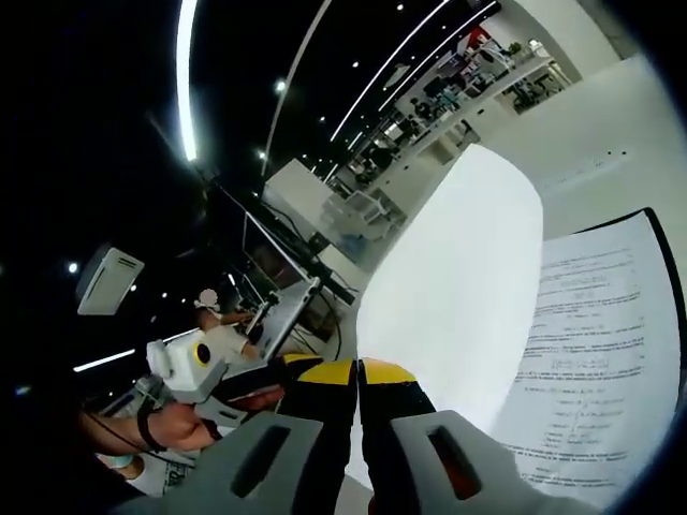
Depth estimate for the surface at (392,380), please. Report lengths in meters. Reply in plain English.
The camera sees the surface at (392,380) at a depth of 0.09 metres.
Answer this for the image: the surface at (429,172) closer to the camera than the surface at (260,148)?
yes
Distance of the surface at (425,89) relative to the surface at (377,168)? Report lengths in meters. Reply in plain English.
The surface at (377,168) and the surface at (425,89) sit about 2.38 metres from each other.
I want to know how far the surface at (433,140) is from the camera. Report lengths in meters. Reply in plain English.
From where the picture was taken, the surface at (433,140) is about 2.16 metres away.
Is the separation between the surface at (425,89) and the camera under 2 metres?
no
